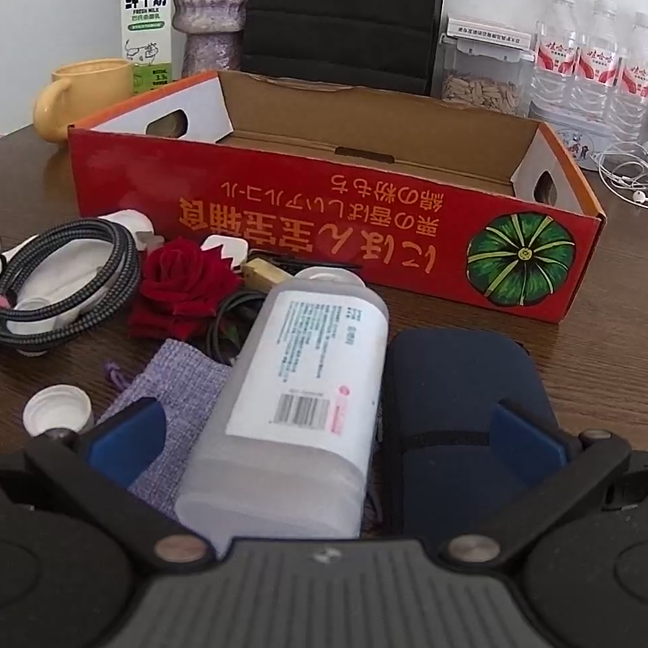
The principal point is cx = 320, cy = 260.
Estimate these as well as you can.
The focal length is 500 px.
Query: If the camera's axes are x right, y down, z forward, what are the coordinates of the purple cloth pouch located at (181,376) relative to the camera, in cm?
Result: (-5.7, 3.6, 18.6)
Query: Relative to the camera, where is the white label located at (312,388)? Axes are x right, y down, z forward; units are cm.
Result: (-0.4, 2.6, 12.1)
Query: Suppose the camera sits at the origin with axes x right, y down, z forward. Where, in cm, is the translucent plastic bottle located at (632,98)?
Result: (41.6, -25.6, 55.9)
